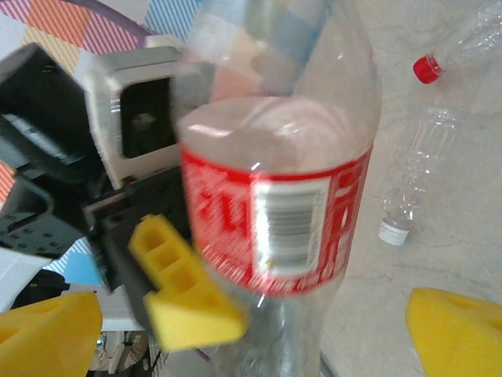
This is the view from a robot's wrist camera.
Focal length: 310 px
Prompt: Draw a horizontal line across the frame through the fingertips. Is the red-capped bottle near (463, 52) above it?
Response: yes

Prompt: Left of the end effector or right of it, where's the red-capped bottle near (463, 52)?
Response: right

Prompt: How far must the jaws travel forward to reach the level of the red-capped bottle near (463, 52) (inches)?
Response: ~12.5 inches

